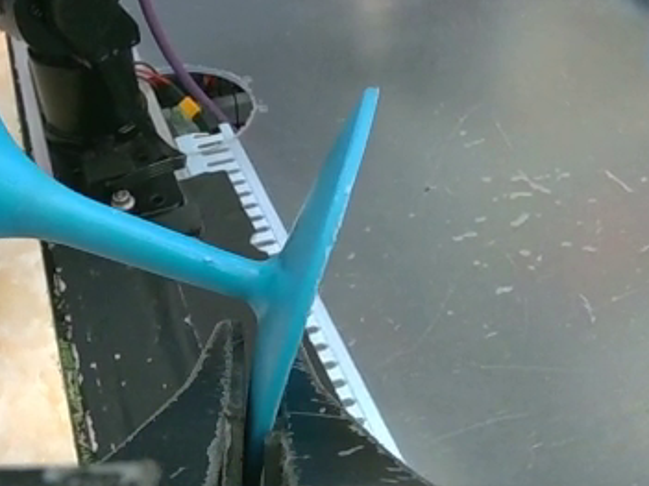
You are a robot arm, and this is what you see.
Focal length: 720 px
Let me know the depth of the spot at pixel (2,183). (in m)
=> 0.12 meters.
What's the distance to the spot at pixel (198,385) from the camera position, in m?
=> 0.11 meters.
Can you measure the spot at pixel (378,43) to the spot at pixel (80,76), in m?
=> 0.24 meters.
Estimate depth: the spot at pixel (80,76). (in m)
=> 0.40 meters.
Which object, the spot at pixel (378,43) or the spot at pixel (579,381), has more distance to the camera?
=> The spot at pixel (378,43).
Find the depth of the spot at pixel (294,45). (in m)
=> 0.55 meters.
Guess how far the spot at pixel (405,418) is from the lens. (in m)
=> 0.33 meters.
